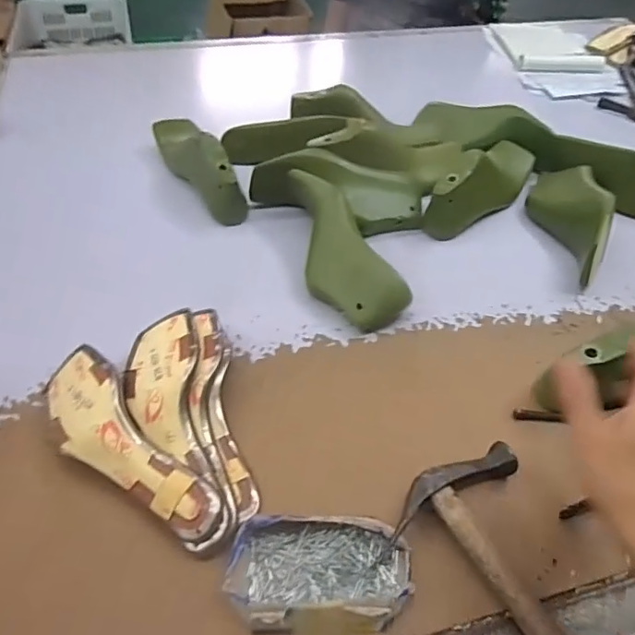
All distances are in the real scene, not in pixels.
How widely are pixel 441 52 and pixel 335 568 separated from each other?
1103 millimetres

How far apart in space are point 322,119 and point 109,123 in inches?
16.05

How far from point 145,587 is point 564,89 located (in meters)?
1.090

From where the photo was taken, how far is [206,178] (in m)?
0.666

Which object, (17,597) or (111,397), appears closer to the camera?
(17,597)

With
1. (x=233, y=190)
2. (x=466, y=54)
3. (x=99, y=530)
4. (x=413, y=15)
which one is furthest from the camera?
(x=413, y=15)

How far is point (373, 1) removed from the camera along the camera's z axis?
132.9 cm

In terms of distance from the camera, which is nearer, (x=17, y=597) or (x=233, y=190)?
(x=17, y=597)

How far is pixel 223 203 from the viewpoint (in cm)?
66.3

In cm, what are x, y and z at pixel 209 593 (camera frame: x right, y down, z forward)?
(-8.0, 20.5, 38.4)

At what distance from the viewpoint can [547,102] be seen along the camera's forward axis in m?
0.997

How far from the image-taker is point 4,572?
393mm

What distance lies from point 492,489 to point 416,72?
950 mm

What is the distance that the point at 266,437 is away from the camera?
499 mm

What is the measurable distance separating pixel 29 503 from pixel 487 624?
37.6cm

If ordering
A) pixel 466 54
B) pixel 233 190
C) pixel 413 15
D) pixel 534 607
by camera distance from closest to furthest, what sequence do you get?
pixel 534 607 → pixel 233 190 → pixel 466 54 → pixel 413 15

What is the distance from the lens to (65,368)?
19.52 inches

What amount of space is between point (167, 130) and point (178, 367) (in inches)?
18.17

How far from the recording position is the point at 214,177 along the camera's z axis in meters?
0.651

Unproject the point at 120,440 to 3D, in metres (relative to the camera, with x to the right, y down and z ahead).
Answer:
(-0.165, 0.103, 0.431)

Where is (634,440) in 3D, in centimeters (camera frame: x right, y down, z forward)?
(20.4, 7.9, 33.2)

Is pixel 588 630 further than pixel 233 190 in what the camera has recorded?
No

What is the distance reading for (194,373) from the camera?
0.463m
